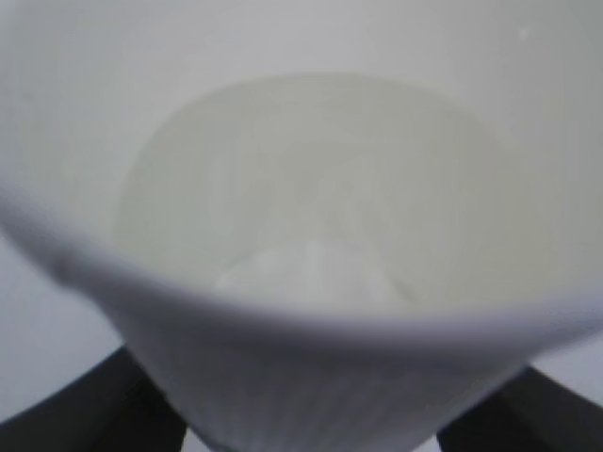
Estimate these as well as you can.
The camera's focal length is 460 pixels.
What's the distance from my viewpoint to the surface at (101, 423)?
6.8 cm.

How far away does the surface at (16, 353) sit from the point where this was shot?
21.2 cm.

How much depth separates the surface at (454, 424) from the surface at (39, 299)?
14.3 cm.

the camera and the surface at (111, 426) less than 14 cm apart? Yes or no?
Yes.

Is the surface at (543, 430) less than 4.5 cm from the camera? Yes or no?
No.

